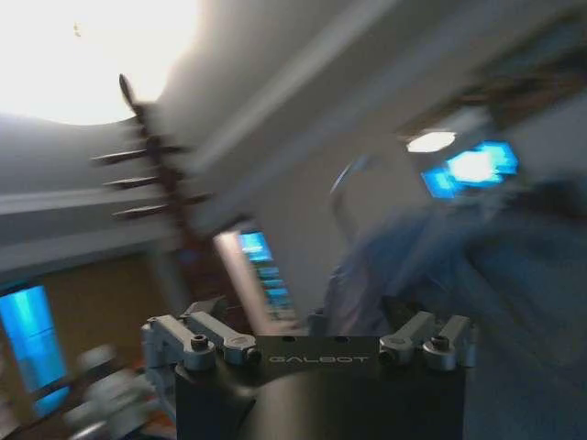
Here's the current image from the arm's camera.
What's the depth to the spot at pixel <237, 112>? Around 129.8 in.
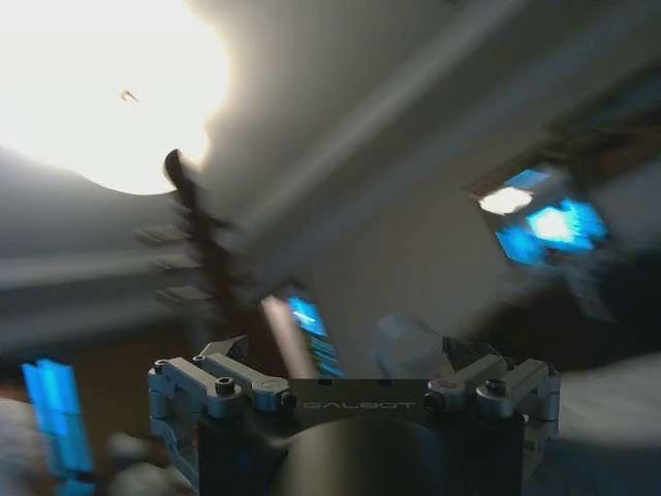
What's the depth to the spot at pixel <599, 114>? Around 116.9 in.
